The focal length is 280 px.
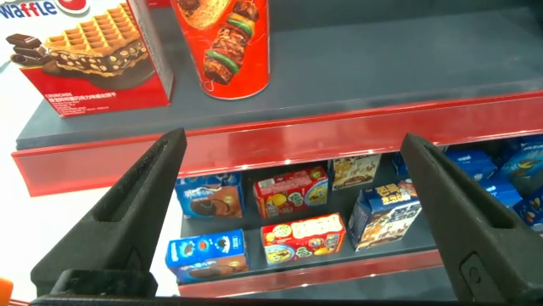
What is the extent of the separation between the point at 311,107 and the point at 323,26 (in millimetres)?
135

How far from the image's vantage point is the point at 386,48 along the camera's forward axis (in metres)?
0.274

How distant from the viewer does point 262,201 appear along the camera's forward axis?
517 mm

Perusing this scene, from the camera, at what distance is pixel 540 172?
592 mm

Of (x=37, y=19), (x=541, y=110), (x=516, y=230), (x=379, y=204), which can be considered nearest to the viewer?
(x=516, y=230)

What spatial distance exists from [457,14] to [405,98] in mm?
185

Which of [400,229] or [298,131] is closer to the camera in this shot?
[298,131]

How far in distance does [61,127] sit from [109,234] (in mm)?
188

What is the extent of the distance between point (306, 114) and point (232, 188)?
0.317 meters

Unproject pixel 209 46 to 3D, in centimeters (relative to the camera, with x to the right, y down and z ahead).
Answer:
(-4.2, -7.7, 19.2)

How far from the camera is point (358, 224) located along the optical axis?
481 millimetres

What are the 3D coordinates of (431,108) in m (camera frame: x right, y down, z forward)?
(0.127, -0.038, 0.218)

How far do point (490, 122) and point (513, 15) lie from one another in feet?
0.591

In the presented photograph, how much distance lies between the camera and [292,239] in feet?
1.489

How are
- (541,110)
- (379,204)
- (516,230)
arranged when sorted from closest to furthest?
(516,230) < (541,110) < (379,204)

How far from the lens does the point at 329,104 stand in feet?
0.726

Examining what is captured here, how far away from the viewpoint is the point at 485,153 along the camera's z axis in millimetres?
525

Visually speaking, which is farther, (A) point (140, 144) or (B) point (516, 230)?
(A) point (140, 144)

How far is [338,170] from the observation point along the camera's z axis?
54.9 cm

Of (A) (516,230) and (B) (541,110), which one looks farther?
(B) (541,110)

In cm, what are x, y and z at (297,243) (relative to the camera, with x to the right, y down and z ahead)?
(4.4, 14.5, 46.3)

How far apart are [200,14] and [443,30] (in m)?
0.266

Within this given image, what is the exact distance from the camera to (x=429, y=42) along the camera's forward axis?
281 millimetres
